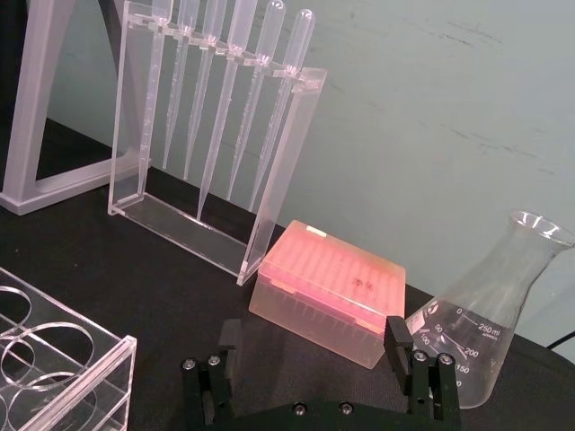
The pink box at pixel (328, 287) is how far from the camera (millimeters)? 263
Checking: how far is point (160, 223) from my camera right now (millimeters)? 356
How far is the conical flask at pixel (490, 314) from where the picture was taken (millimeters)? 238
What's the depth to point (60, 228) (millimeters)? 315
